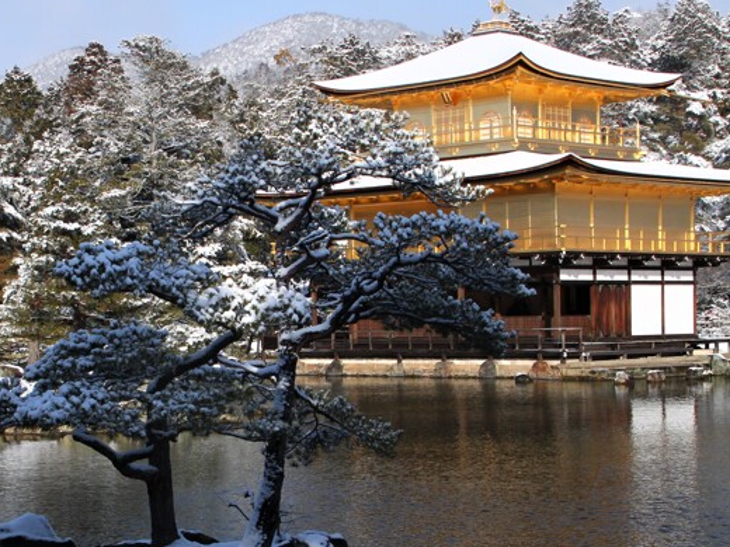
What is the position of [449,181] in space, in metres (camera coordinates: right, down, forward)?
(0.83, -0.91, 12.97)

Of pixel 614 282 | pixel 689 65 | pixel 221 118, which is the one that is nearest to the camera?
pixel 614 282

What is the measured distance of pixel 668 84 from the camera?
4456 cm

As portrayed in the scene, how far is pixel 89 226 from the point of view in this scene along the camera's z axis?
1151 inches

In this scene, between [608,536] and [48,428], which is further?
[608,536]

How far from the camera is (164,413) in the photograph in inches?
479

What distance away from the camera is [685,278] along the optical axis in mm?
42588

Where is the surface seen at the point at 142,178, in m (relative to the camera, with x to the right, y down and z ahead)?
(-6.68, -2.86, 38.51)

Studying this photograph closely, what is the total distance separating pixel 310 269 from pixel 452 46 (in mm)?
35313

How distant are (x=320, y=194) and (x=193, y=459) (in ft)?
32.3

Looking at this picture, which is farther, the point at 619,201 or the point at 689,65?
the point at 689,65

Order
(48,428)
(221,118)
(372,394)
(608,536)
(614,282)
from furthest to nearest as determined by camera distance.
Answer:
1. (221,118)
2. (614,282)
3. (372,394)
4. (608,536)
5. (48,428)

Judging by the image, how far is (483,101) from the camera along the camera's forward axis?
144 feet

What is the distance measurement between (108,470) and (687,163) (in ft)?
107

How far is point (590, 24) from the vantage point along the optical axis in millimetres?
71277

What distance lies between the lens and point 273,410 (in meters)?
12.8

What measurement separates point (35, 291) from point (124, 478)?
387 inches

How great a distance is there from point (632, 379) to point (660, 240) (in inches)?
258

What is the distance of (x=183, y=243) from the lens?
43.2 feet

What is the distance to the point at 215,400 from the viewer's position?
12.6 meters

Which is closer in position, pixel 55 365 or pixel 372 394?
pixel 55 365

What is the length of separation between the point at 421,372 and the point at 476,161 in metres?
7.36

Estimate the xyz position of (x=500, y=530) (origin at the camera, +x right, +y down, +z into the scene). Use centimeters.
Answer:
(164, 313, 1576)
